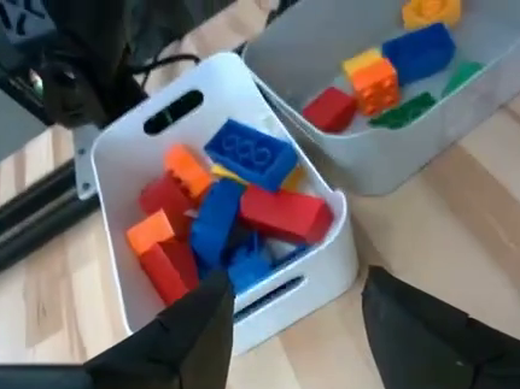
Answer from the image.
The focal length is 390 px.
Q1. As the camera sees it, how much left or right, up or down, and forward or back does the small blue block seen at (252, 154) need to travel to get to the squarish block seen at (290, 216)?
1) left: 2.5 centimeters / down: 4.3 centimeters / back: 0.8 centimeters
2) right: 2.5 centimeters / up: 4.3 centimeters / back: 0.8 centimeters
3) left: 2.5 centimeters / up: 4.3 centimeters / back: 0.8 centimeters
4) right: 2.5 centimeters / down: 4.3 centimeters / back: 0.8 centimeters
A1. 4)

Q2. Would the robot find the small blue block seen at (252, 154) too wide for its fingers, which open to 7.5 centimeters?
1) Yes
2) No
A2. 2)

